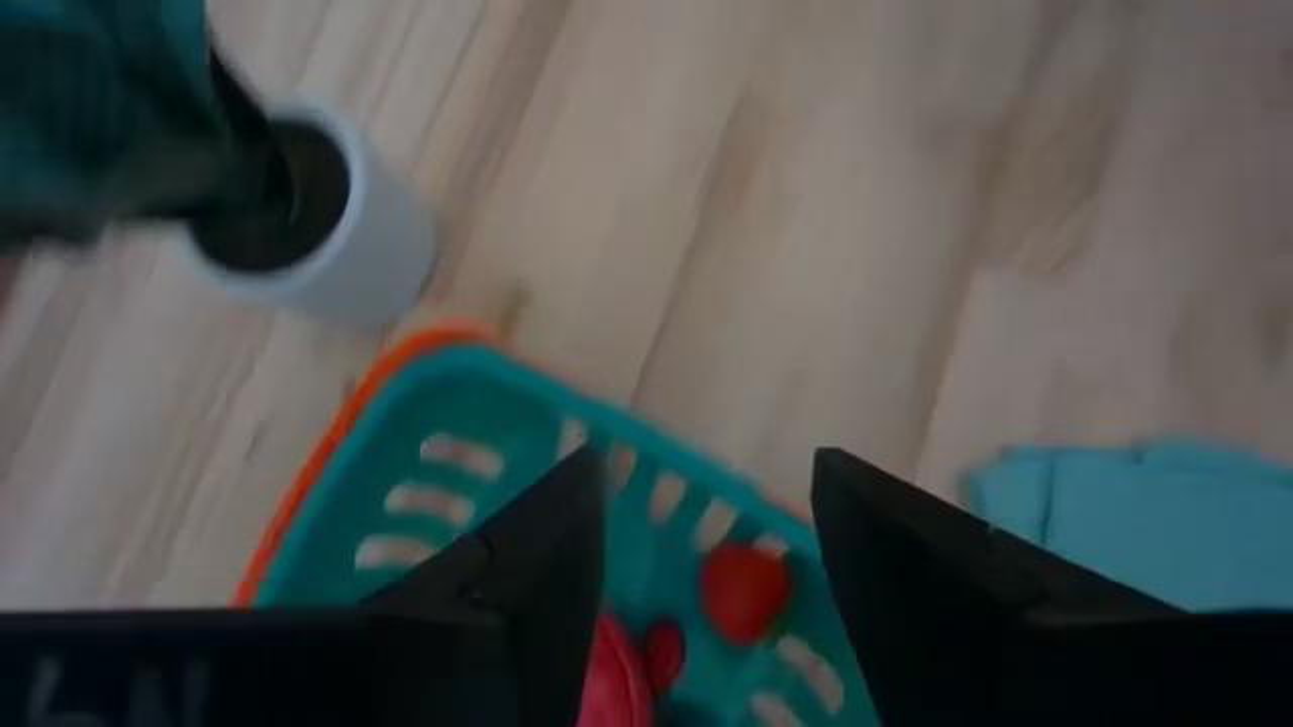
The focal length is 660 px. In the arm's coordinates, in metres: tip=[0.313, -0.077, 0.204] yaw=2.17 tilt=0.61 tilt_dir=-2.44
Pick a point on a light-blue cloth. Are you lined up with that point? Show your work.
Light-blue cloth: pixel (1164, 513)
Going straight down, the gripper lands at: (706, 521)
Gap right in the picture ~ 0.199 m
Gap up in the picture ~ 0.002 m
Picture right, in the arm's axes = (cos(yaw), sin(yaw)) = (cos(2.17), sin(2.17)) = (-0.564, 0.826)
Picture up, in the arm's axes = (-sin(yaw), cos(yaw)) = (-0.826, -0.564)
Move = gap right * picture right + gap up * picture up = 0.199 * (-0.564, 0.826) + 0.002 * (-0.826, -0.564) = (-0.114, 0.163) m
New position = tip + move = (0.313, -0.077) + (-0.114, 0.163) = (0.199, 0.086) m
Length of the move = sqrt((-0.114)**2 + 0.163**2) = 0.199 m
Lined up (within 0.02 m)? 0.199 >= 0.02, so no
